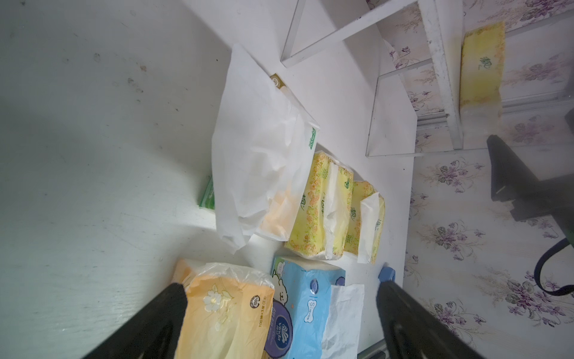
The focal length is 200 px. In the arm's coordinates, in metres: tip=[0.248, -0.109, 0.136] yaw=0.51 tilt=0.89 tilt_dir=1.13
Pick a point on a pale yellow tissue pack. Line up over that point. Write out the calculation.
Pale yellow tissue pack: at (315, 241)
Spot straight below the gripper: (185, 236)
Gap right in the picture ≈ 0.132 m
Gap up in the picture ≈ -0.024 m
Picture right, in the arm's axes = (cos(yaw), sin(yaw)) = (cos(0.51), sin(0.51)) = (0.873, 0.488)
Picture up, in the arm's axes = (-sin(yaw), cos(yaw)) = (-0.488, 0.873)
Move = gap right · picture right + gap up · picture up = 0.132 · (0.873, 0.488) + (-0.024) · (-0.488, 0.873) = (0.127, 0.043) m
New position = tip + move = (0.248, -0.109) + (0.127, 0.043) = (0.375, -0.066) m
Distance to move = √(0.127² + 0.043²) = 0.134 m
Already lined up (within 0.02 m)? 0.134 ≥ 0.02, so no
